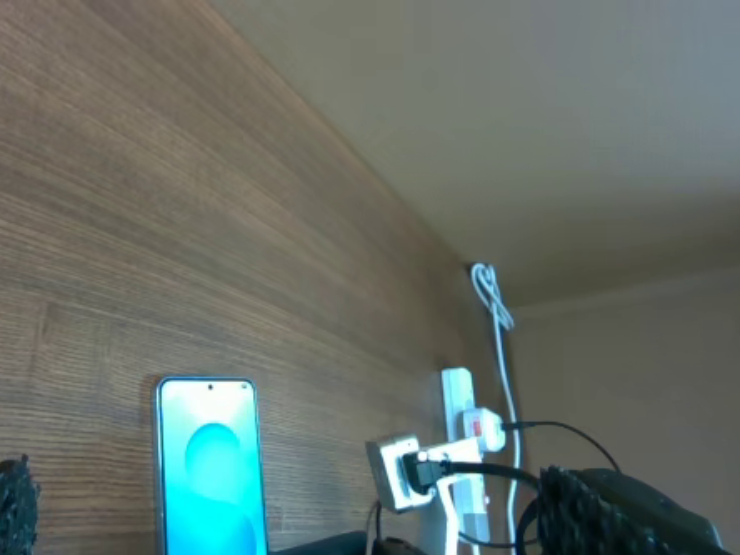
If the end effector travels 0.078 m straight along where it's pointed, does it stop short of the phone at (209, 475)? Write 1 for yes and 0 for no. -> 1
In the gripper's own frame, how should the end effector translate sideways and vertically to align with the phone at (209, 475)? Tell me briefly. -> Move the gripper 49 mm left and 149 mm down.
